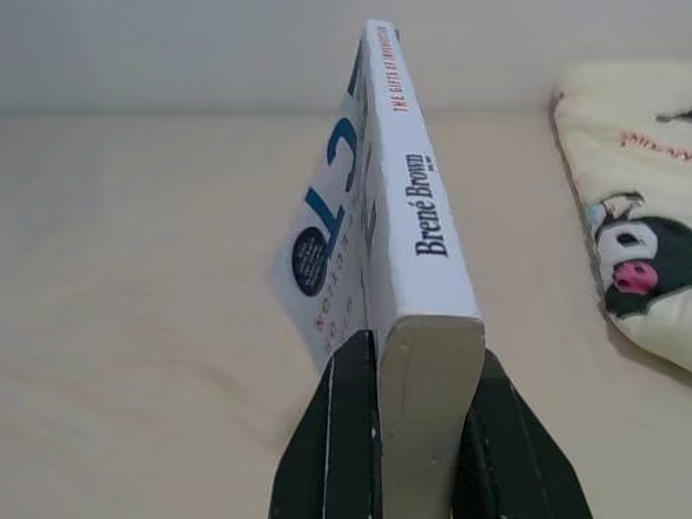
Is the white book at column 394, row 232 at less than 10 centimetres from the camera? Yes
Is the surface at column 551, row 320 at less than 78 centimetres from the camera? Yes
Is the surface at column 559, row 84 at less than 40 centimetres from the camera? No
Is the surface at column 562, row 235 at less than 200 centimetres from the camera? Yes
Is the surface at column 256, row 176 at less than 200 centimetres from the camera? Yes
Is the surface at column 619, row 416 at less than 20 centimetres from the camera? No
